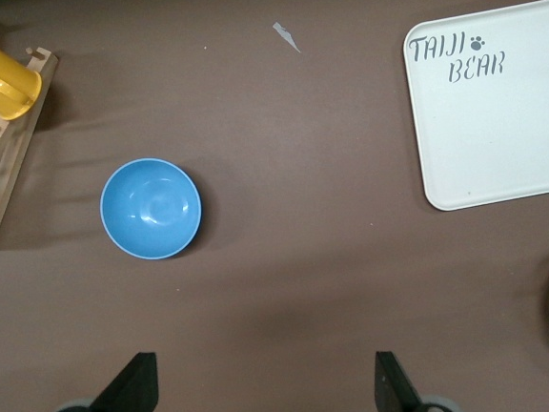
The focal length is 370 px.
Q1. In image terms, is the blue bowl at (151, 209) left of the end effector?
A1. Yes.

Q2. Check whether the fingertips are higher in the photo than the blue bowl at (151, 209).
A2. No.

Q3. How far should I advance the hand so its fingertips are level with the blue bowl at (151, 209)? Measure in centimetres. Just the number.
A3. 36.5

